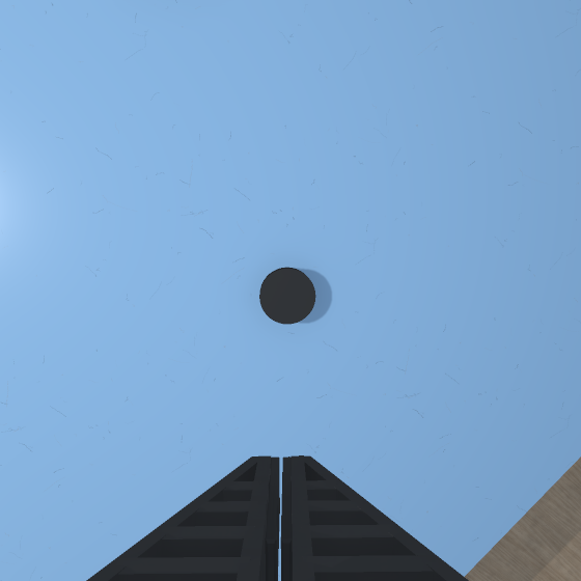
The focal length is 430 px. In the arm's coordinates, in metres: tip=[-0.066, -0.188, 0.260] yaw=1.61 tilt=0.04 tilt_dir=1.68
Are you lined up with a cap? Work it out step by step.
Cap: at (287, 296)
Spot straight below the gripper: (272, 307)
Offset right in the image ≈ 0.012 m
Offset up in the image ≈ 0.010 m
Image right, in the arm's axes = (cos(yaw), sin(yaw)) = (cos(1.61), sin(1.61)) = (-0.039, 0.999)
Image up, in the arm's axes = (-sin(yaw), cos(yaw)) = (-0.999, -0.039)
Move = offset right × image right + offset up × image up = 0.012 × (-0.039, 0.999) + 0.010 × (-0.999, -0.039) = (-0.010, 0.012) m
Target = tip + move = (-0.066, -0.188) + (-0.010, 0.012) = (-0.076, -0.176) m
Distance to move = √((-0.010)² + 0.012²) = 0.016 m
Lined up (within 0.02 m)? 0.016 < 0.02, so yes
